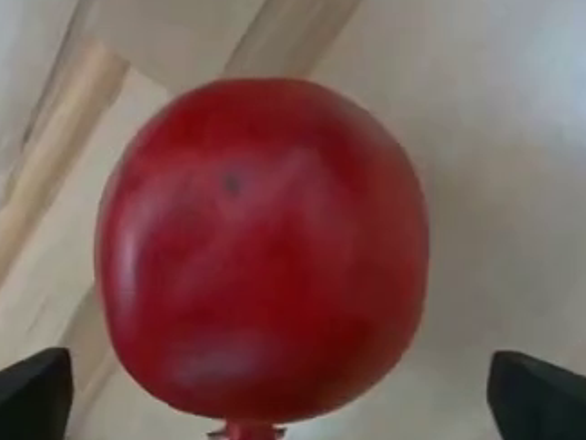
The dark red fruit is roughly 73 mm across.
